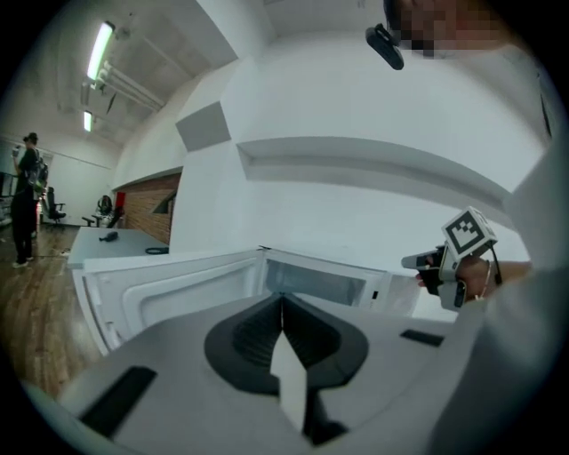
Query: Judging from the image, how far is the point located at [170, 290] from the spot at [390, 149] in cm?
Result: Roughly 78.7 cm in a straight line.
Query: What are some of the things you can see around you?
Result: Black gripper fingers, a white appliance, a cube with a black-and-white marker, a standing person, office chairs
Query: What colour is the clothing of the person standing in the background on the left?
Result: Black
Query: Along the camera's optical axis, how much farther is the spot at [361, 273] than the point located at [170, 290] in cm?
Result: Roughly 16.4 cm farther from the camera.
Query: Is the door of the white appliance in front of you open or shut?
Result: Open
